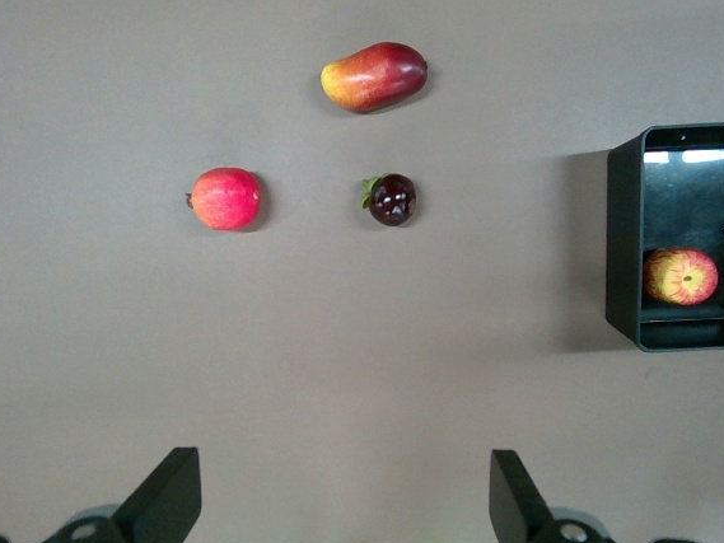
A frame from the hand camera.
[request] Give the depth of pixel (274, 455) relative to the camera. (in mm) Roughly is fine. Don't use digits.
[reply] six hundred seventy millimetres
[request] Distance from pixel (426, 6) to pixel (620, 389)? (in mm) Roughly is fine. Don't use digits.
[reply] five hundred forty-four millimetres
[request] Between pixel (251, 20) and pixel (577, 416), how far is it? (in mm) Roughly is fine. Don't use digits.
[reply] six hundred fifty-three millimetres
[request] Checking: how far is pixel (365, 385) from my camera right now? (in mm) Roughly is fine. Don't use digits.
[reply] six hundred fifty-two millimetres
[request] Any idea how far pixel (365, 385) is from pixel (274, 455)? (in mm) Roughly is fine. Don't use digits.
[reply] one hundred sixty-two millimetres
